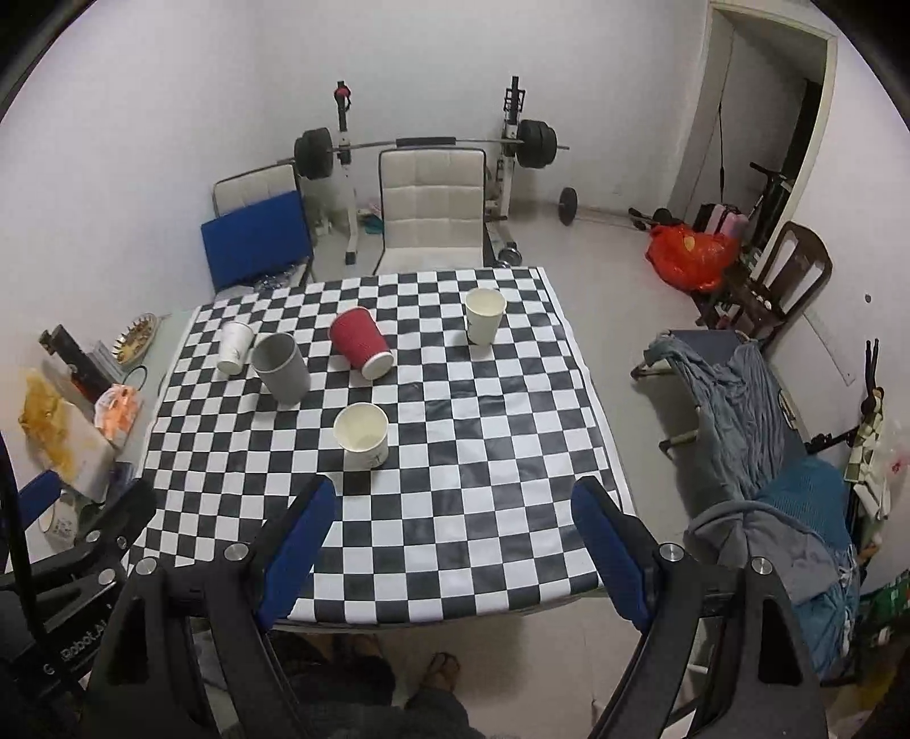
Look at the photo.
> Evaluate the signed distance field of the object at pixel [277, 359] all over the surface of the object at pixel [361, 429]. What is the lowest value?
5 inches
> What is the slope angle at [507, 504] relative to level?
0 degrees
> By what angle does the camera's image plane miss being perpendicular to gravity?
38 degrees
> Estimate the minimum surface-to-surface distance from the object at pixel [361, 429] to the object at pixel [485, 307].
9 inches
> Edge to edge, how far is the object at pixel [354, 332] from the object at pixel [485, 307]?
6 inches
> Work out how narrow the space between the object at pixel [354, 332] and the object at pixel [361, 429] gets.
4 inches
